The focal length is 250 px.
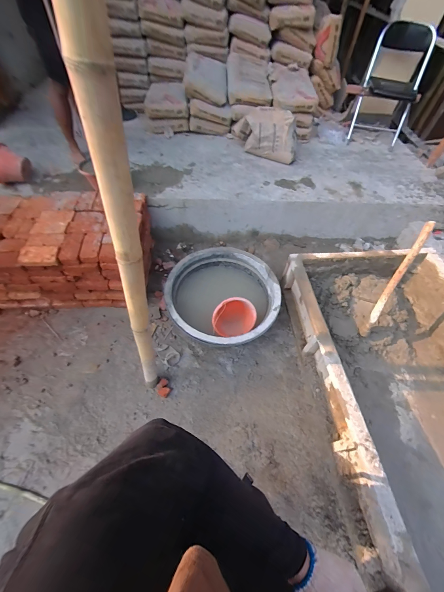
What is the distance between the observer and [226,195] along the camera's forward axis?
2021mm

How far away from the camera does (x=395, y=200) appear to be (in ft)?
6.851

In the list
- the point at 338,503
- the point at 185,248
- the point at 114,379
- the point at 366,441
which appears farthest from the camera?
the point at 185,248

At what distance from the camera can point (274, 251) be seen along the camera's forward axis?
2299 millimetres

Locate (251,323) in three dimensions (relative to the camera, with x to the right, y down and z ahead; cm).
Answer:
(17.8, 17.1, 155.3)

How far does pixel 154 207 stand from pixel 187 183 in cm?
35.3

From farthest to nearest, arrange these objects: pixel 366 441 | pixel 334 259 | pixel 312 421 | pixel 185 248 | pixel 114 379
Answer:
pixel 185 248 > pixel 334 259 > pixel 114 379 > pixel 312 421 > pixel 366 441

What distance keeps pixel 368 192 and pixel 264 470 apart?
219.7 cm

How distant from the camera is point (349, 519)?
1.099m

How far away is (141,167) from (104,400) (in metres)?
1.807

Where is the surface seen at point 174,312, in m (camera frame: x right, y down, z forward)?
(-0.277, 0.093, 1.474)

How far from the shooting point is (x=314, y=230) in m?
2.216

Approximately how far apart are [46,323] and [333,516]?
1956 mm

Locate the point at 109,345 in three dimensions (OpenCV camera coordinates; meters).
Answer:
(-0.738, 0.324, 1.655)

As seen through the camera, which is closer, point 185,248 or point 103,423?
point 103,423

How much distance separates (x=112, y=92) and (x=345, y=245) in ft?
7.504

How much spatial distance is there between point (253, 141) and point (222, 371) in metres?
2.065

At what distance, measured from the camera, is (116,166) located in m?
0.485

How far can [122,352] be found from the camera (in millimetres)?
1639

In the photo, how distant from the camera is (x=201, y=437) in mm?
1346

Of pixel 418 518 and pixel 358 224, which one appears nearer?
pixel 418 518

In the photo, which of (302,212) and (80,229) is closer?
(80,229)

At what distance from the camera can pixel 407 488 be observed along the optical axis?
4.294ft
